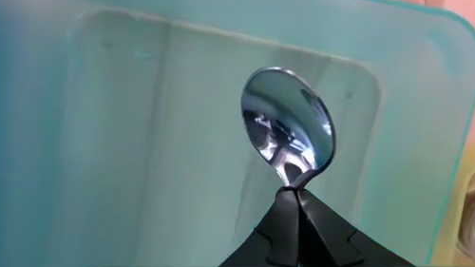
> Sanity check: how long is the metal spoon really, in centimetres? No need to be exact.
4 cm.
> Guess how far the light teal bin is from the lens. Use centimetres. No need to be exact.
17 cm.
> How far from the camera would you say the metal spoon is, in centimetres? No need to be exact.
11 cm.
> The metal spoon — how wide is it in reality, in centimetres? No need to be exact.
3 cm.
